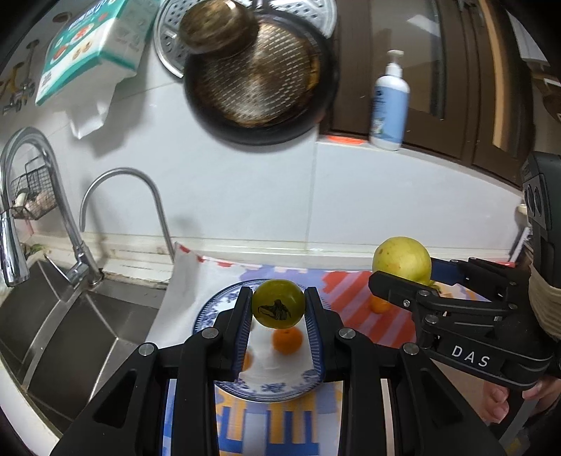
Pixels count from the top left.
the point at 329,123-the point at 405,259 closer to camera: the point at 405,259
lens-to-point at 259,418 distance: 190 mm
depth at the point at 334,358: 66 mm
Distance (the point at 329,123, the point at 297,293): 347 mm
